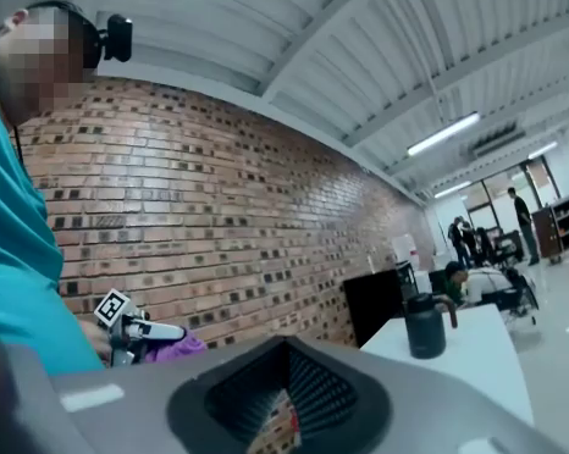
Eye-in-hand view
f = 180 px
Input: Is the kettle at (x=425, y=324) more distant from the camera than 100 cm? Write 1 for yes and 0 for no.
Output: 0
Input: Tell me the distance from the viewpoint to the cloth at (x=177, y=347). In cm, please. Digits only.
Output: 23.7
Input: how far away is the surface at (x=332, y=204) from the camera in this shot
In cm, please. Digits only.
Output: 156.9
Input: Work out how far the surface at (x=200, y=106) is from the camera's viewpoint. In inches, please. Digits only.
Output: 42.0
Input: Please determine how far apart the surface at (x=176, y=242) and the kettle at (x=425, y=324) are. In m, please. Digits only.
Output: 0.972
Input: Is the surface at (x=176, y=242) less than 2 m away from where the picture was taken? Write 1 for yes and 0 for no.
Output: 1
